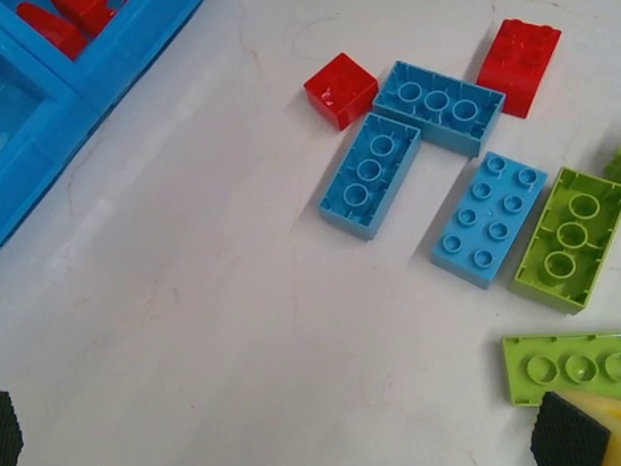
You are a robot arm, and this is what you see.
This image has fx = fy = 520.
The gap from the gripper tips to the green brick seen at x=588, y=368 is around 0.203 meters.
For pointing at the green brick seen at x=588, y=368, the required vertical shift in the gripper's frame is down.
